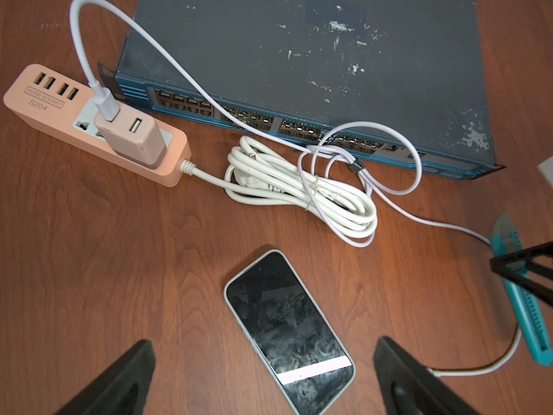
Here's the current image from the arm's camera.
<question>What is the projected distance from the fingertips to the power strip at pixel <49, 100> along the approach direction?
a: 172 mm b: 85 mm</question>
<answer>a</answer>
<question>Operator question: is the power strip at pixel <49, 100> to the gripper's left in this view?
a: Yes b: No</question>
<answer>a</answer>
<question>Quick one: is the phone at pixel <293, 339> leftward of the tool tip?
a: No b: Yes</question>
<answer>a</answer>
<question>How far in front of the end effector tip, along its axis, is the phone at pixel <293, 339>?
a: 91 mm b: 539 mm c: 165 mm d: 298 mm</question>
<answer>a</answer>
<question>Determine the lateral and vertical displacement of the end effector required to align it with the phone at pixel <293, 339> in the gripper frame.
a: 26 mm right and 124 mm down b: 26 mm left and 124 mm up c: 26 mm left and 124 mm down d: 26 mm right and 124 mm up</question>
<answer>a</answer>
